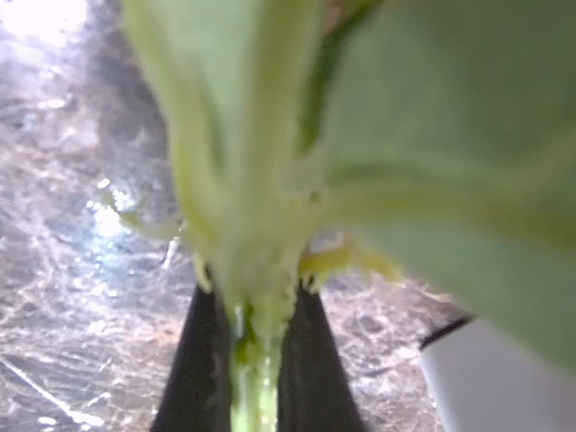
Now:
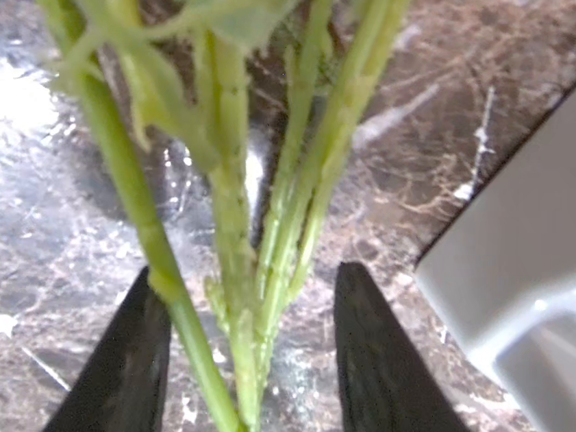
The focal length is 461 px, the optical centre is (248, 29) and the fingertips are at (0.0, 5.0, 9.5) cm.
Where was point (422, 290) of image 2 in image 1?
[423, 367]
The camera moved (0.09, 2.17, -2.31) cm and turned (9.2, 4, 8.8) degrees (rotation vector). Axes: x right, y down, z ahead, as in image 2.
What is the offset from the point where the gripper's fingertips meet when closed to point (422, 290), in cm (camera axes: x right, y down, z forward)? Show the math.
Same point in image 1: (423, 367)
Lens distortion: small
With the camera's turn undone = (423, 367) rotated by (-9.2, -4, -8.8) degrees = (469, 450)
Parallax in y = 450 - 290 = 160 px
Pixels from centre = 450 - 29 = 421 px
Depth = (focal length · move down - pixels from centre · move ahead) / parallax = (461 · 2.17 - 421 · (-2.31)) / 160 = (1000.37 - (-972.51)) / 160 = 1972.88 / 160 = 12.3 cm
Right of the camera ≈ 4.7 cm
Down from the camera ≈ 6.5 cm
From the fingertips = (right, down, depth) - fingertips = (4.7, 6.5, 12.3) - (0.0, 5.0, 9.5) = (4.7, 1.5, 2.8) cm
Between the fingers? no
